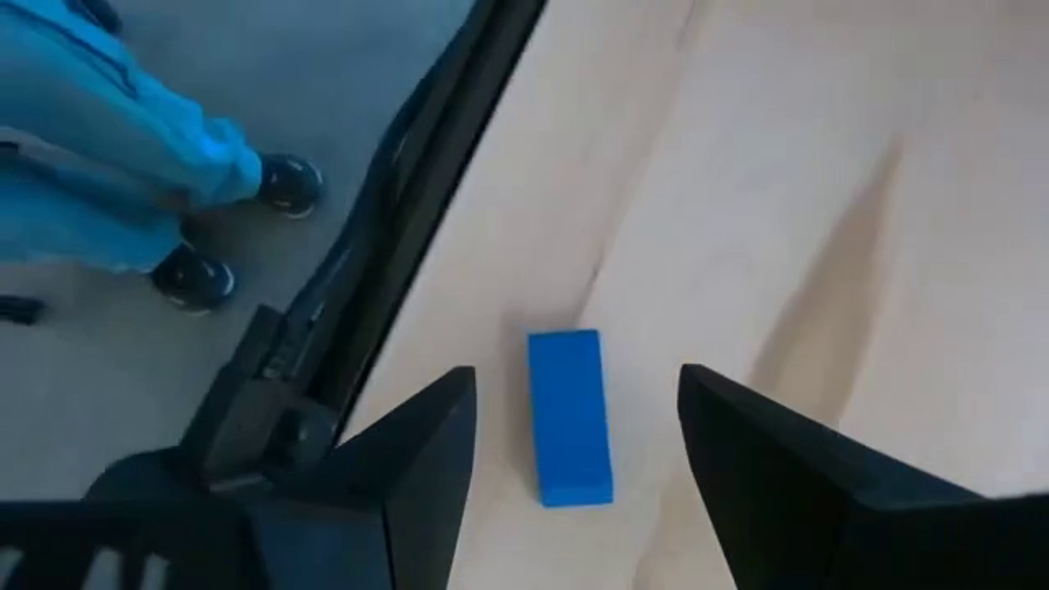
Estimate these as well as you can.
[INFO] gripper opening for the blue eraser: 22 mm.
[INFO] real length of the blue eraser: 49 mm.
